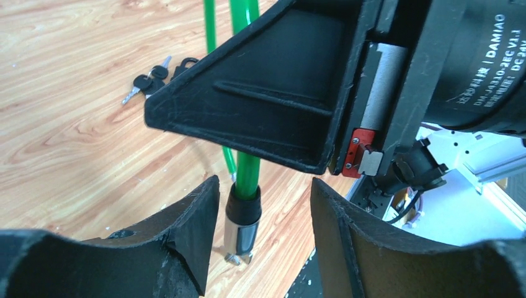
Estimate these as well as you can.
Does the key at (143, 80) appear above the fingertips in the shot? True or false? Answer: true
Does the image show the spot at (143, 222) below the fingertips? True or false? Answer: true
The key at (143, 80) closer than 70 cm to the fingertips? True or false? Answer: true
